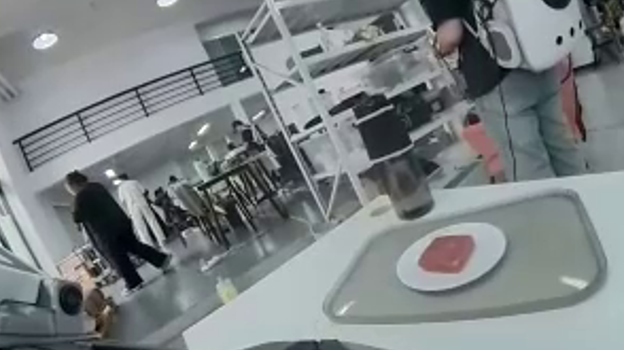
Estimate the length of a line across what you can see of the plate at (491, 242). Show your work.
Real size ≈ 15.7 cm
Opposite edges: (397, 275), (506, 239)
Size in the image = √((506 - 397)² + (275 - 239)²) = 115 px
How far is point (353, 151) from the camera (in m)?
2.157
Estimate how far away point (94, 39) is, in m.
4.935
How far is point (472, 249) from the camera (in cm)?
39.7
